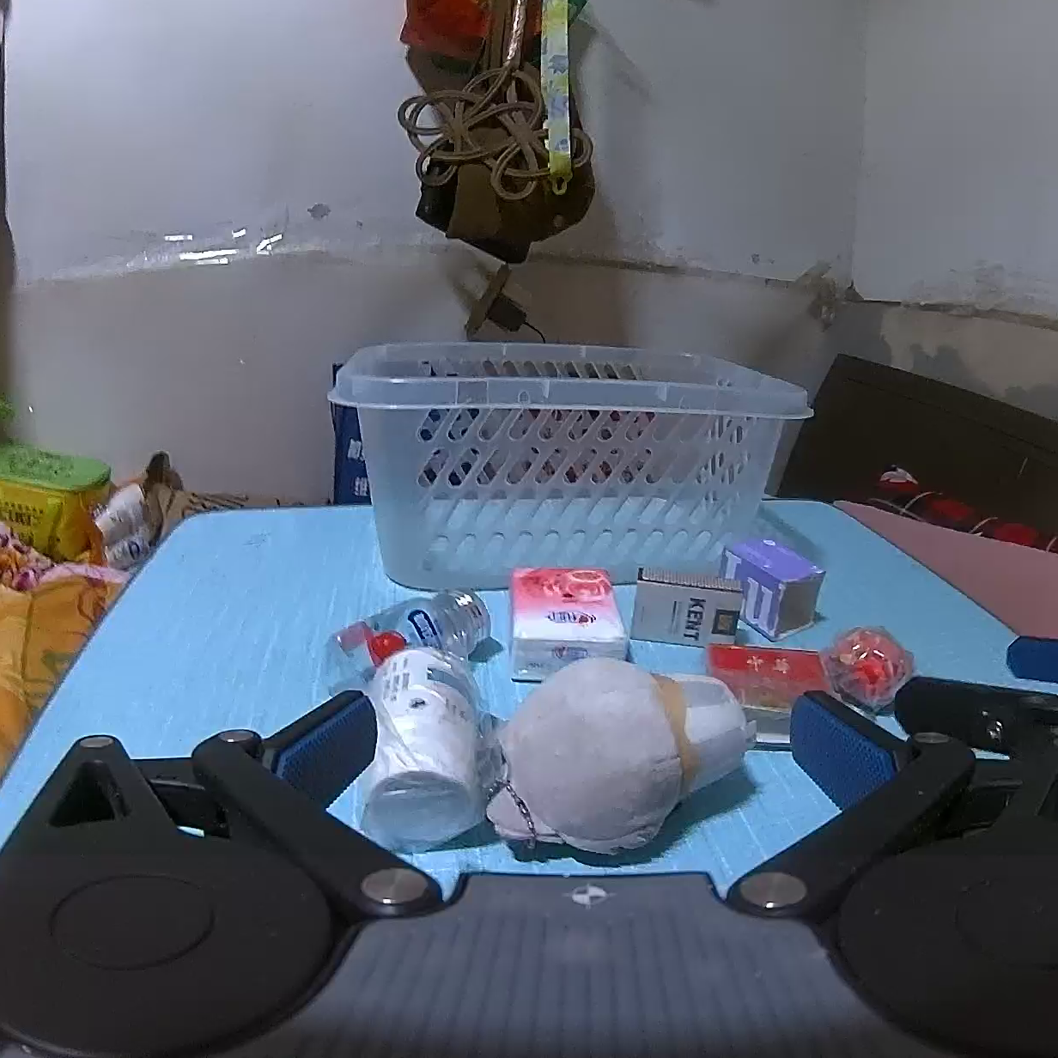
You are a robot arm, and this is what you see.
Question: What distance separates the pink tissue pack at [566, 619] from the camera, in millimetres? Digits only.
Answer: 307

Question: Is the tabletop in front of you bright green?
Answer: No, it's light blue.

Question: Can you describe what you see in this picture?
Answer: A two-jawed gripper faces a light blue table with small boxes, a clear plastic bottle, a plastic-wrapped white cylinder and a round greyish plush-like item in front of a translucent plastic basket, with a bag and cords hanging on the wall behind.

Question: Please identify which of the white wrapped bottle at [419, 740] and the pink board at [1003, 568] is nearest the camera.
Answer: white wrapped bottle

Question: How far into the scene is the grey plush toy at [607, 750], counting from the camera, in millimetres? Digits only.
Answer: 197

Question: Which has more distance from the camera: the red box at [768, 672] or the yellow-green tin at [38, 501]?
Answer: yellow-green tin

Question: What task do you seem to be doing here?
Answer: I seem to be tidying the small items on the table into the plastic basket.

